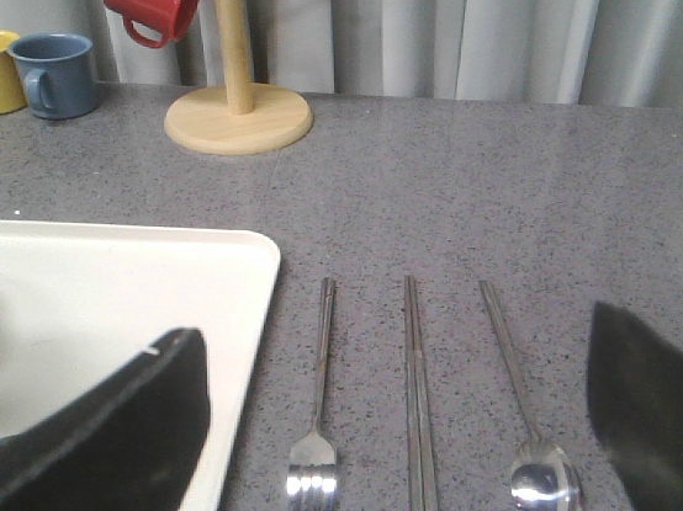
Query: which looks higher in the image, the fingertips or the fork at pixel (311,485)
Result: The fingertips.
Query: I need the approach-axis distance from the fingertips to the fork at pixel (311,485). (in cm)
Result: About 14.2 cm.
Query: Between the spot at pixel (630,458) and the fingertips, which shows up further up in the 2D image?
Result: The fingertips.
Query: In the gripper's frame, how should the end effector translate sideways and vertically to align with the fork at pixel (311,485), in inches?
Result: 1.8 in to the left and 6.8 in down.
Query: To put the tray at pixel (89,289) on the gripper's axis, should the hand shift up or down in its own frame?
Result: Down.
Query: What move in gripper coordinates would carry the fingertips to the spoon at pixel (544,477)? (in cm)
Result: 7.7 cm to the right, 17.9 cm down and 15.4 cm forward.
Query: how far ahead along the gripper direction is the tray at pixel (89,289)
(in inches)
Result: About 10.8 in.
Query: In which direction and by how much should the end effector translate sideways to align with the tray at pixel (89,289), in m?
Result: 0.212 m to the left.
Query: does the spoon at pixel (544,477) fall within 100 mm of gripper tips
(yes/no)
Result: No.
